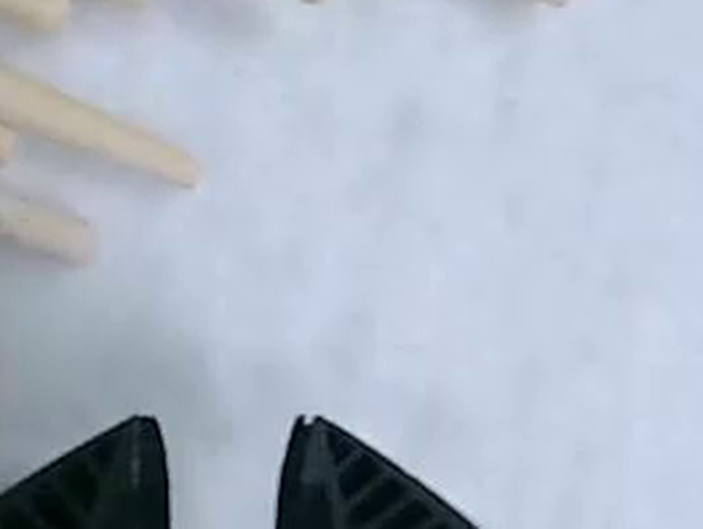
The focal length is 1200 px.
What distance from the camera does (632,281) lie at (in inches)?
6.65

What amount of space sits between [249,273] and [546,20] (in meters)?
0.054

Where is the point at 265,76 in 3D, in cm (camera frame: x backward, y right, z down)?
(-15.3, -1.1, -2.4)

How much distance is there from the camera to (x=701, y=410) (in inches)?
6.76

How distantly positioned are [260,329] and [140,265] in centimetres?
1.7

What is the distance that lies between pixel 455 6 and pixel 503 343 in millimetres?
45

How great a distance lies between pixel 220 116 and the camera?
15.0cm

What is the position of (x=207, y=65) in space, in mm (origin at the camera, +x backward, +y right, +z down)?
(-150, -18, -25)

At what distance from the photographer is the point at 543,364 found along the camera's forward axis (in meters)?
0.163

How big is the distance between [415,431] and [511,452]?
0.014m

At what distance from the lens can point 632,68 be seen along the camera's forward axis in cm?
17.0

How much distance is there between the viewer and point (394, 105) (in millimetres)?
158

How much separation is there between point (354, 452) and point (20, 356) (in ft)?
0.140

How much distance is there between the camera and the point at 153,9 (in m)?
0.148

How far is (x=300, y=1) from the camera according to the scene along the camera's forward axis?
0.155 metres

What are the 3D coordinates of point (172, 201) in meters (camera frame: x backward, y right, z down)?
(-0.147, -0.022, -0.008)

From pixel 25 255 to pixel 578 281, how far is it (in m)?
0.074

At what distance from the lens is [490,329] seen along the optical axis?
0.529 feet
